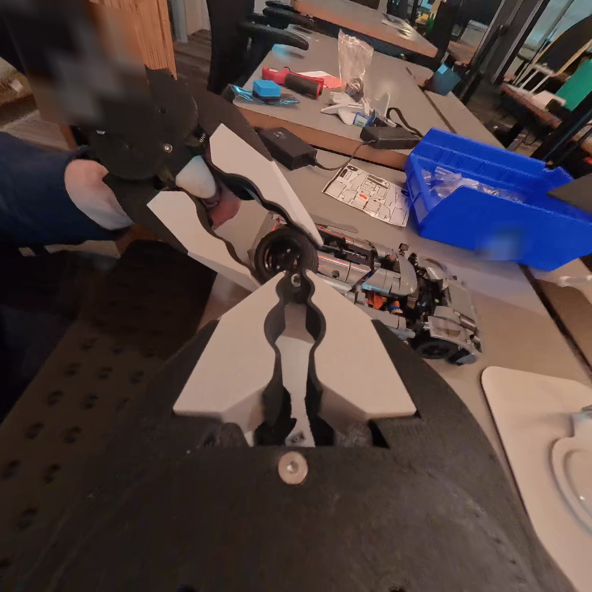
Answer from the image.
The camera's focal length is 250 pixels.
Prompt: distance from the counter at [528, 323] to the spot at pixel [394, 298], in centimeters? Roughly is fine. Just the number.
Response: 24

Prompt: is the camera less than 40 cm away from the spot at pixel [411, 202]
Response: Nope.

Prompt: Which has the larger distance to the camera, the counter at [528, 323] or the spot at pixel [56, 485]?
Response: counter at [528, 323]

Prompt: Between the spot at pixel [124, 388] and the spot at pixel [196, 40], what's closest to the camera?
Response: spot at pixel [124, 388]

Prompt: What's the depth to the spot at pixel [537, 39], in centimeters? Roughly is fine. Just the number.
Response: 451

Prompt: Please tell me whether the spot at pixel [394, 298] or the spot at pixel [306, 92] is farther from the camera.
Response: spot at pixel [306, 92]

